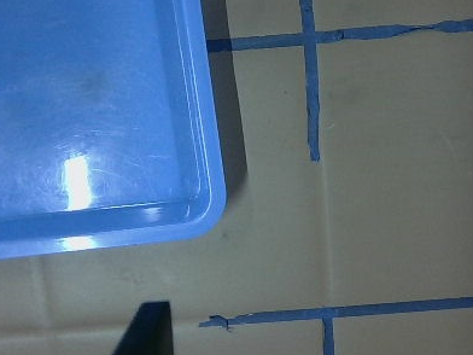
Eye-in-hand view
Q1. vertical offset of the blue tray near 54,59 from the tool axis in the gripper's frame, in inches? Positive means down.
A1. -2.5

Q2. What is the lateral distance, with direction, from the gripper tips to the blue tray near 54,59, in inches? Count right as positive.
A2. -8.3

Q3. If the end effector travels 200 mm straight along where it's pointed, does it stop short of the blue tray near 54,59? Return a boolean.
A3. True

